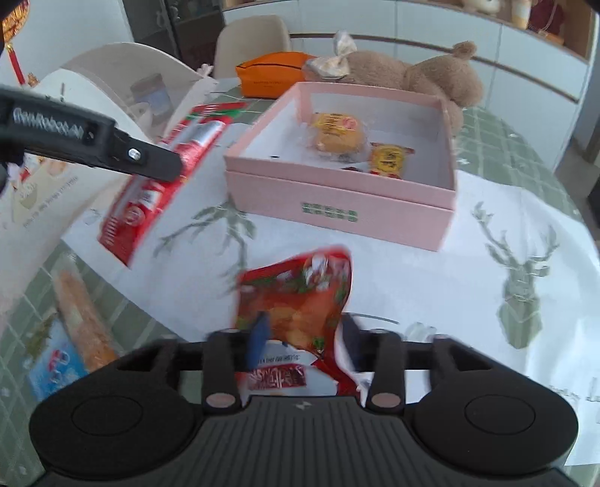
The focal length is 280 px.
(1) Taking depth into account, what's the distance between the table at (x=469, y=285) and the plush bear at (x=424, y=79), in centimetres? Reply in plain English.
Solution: The direct distance between the table at (x=469, y=285) and the plush bear at (x=424, y=79) works out to 28.0 cm.
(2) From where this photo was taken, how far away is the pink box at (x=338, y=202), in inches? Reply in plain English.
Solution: The depth of the pink box at (x=338, y=202) is 8.6 in.
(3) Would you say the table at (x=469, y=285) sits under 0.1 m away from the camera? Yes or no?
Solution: No.
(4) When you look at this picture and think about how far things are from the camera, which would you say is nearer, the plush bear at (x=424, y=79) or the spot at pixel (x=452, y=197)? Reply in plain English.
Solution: Of the plush bear at (x=424, y=79) and the spot at pixel (x=452, y=197), nearest the camera position is the spot at pixel (x=452, y=197).
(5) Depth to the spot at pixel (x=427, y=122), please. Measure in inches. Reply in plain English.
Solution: Measured from the camera, the spot at pixel (x=427, y=122) is 12.0 in away.
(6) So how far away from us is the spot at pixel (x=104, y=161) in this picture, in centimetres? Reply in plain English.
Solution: The camera sees the spot at pixel (x=104, y=161) at a depth of 9.9 cm.
